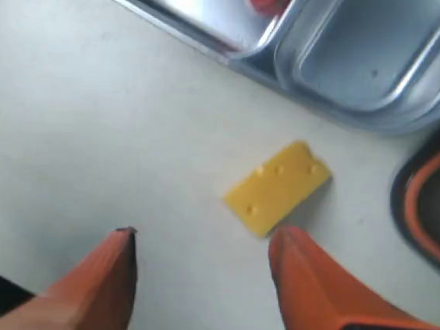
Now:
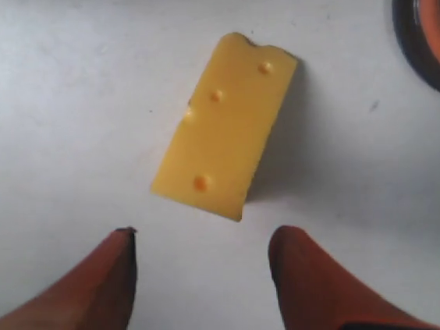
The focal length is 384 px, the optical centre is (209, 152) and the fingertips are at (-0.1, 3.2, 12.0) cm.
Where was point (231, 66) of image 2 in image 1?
[293, 159]
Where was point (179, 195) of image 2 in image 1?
[235, 210]
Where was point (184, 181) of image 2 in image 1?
[242, 204]
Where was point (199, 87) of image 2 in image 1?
[272, 160]
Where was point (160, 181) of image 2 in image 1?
[228, 197]
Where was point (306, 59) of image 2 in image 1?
[335, 178]
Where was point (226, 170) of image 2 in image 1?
[266, 210]
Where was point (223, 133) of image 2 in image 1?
[273, 191]
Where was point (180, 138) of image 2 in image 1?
[249, 180]
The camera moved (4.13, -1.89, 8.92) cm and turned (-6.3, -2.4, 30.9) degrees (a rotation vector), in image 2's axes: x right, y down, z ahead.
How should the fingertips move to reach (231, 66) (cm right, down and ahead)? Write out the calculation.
In image 1: (293, 159)
Lens distortion: small
Without the rotation = (293, 159) rotated by (6.3, 2.4, -30.9) degrees = (290, 69)
Parallax in x = 290 - 231 = 59 px
Pixels from centre = 290 - 209 = 81 px
Depth = (focal length × move right - pixels from centre × move ahead) / parallax = (384 × 4.13 - 81 × 8.92) / 59 = (1585.92 - 722.52) / 59 = 863.4 / 59 = 14.6 cm
Right of the camera = (x - centre x) × depth / focal length = (231 - 209) × 14.6 / 384 = 0.8 cm
Down from the camera = (y - centre y) × depth / focal length = (66 - 152) × 14.6 / 384 = -3.3 cm
Offset = (right, down, depth) - fingertips = (0.8, -3.3, 14.6) - (-0.1, 3.2, 12.0) = (0.9, -6.5, 2.6) cm
Between the fingers? no
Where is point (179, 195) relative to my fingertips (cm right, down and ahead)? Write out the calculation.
In image 1: (235, 210)
Lens distortion: small
Without the rotation = (235, 210) rotated by (6.3, 2.4, -30.9) degrees = (265, 144)
Parallax in x = 265 - 179 = 86 px
Pixels from centre = 265 - 209 = 56 px
Depth = (focal length × move right - pixels from centre × move ahead) / parallax = (384 × 4.13 - 56 × 8.92) / 86 = (1585.92 - 499.52) / 86 = 1086.4 / 86 = 12.6 cm
Right of the camera = (x - centre x) × depth / focal length = (179 - 209) × 12.6 / 384 = -1.0 cm
Down from the camera = (y - centre y) × depth / focal length = (195 - 152) × 12.6 / 384 = 1.4 cm
Offset = (right, down, depth) - fingertips = (-1.0, 1.4, 12.6) - (-0.1, 3.2, 12.0) = (-0.9, -1.8, 0.6) cm
Between the fingers? maybe
